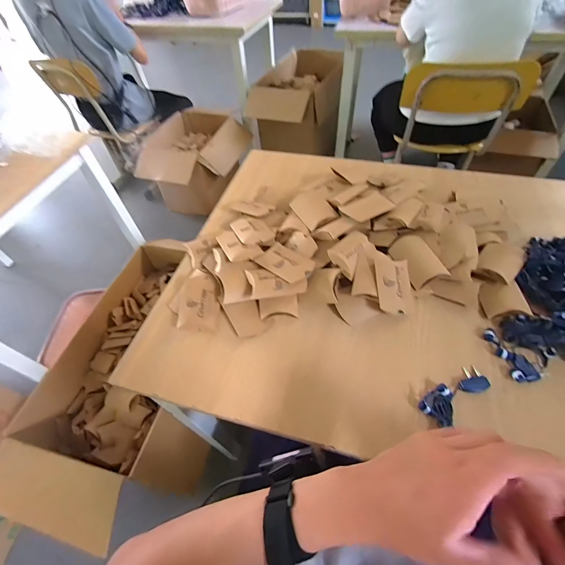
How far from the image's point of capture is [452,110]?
1.052 m

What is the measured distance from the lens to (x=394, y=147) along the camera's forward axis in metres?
1.365

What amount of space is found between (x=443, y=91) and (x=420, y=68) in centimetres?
11.0

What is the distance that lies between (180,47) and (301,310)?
2592 mm

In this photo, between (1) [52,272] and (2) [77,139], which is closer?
(2) [77,139]

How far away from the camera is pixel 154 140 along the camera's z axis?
158.6 centimetres

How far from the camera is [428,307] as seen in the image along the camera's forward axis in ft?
1.462

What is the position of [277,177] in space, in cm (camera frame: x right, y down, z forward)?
(-1.2, -22.7, 65.4)

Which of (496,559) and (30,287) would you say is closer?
(496,559)

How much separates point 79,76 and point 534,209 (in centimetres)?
174.1

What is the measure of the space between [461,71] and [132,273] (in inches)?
50.15

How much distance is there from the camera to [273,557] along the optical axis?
10.04 inches

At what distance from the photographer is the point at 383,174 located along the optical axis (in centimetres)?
61.8

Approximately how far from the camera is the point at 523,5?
877mm

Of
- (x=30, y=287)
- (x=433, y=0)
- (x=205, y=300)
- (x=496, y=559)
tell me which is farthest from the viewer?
(x=30, y=287)

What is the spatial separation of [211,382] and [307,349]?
13.6 centimetres

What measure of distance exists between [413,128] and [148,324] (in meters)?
1.218

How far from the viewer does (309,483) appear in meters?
0.282

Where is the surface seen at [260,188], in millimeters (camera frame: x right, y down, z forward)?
(-45, -196, 633)

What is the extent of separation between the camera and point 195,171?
147.2 centimetres

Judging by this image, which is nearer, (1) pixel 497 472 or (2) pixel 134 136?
(1) pixel 497 472

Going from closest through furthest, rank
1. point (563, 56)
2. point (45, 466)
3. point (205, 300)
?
point (205, 300) < point (45, 466) < point (563, 56)

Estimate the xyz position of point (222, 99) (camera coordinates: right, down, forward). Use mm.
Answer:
(-460, -1405, 2321)
